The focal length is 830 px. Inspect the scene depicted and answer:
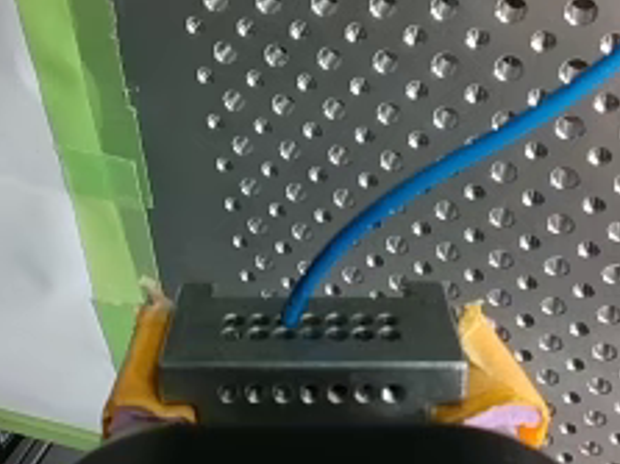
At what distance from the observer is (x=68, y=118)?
1.149 feet

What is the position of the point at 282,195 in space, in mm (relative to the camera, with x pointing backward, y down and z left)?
(-337, -15, 11)

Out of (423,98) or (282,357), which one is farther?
(423,98)

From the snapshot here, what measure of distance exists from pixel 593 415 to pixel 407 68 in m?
0.177

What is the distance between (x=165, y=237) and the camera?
0.377 m

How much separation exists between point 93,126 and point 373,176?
0.121m

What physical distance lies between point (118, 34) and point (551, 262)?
18.4cm

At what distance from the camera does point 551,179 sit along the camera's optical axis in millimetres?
291

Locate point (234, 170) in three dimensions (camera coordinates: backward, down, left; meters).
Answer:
(-0.337, -0.025, 0.030)

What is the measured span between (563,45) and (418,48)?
0.045 meters

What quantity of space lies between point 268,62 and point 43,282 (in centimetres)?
20.1

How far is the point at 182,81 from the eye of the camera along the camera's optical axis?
0.317 m

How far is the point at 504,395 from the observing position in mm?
106

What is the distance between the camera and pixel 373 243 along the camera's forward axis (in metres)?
0.336

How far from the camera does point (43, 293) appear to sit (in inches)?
17.21

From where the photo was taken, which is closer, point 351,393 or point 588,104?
point 351,393

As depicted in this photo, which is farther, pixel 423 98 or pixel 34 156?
pixel 34 156

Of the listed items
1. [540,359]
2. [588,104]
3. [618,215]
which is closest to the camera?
[588,104]

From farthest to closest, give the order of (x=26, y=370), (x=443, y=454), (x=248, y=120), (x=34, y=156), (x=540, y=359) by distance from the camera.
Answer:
1. (x=26, y=370)
2. (x=34, y=156)
3. (x=540, y=359)
4. (x=248, y=120)
5. (x=443, y=454)

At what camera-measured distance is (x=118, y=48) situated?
318mm

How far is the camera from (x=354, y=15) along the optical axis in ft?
0.904

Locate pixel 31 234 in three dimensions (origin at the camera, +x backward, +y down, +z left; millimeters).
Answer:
(-410, 1, 137)

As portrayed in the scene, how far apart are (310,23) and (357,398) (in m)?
0.201
